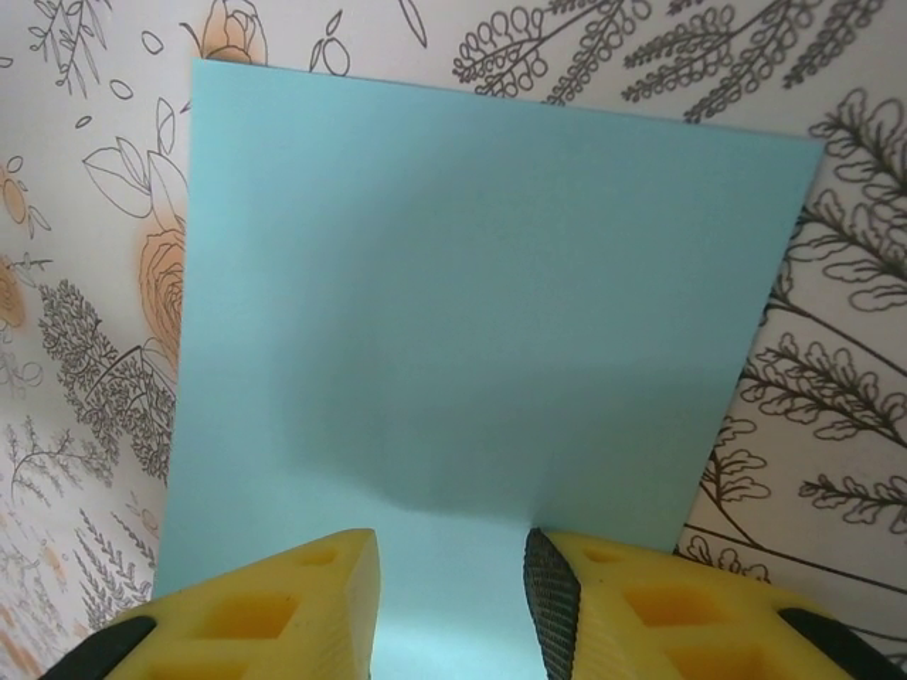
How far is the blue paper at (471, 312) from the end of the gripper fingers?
4 cm away.
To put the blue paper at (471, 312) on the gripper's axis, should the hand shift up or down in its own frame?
The gripper should go up.
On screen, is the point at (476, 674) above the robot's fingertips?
No.
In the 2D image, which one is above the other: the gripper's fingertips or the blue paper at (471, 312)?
In the 2D image, the blue paper at (471, 312) is above the gripper's fingertips.
